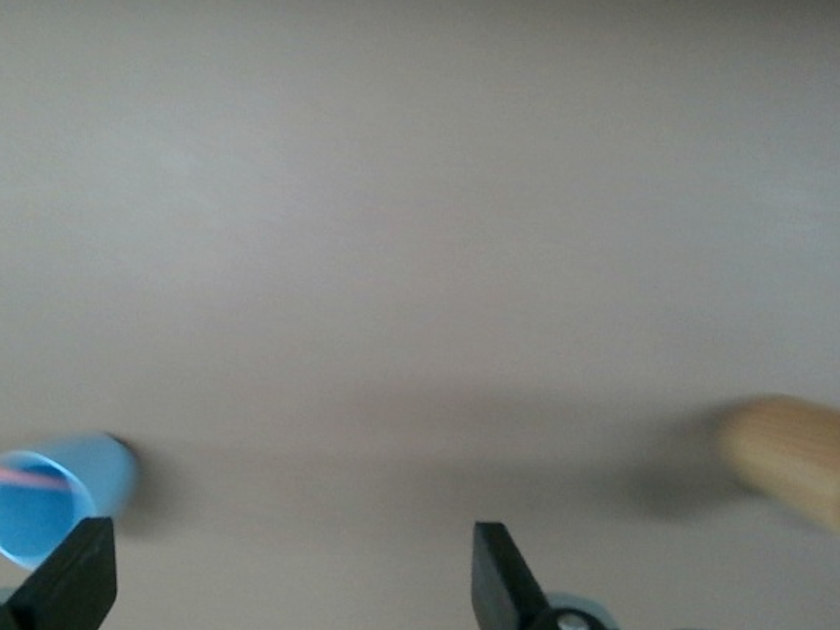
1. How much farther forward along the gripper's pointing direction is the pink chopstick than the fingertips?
Roughly 25.4 centimeters.
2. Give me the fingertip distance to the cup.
Roughly 39.3 centimeters.
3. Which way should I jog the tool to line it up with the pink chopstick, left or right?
Left.
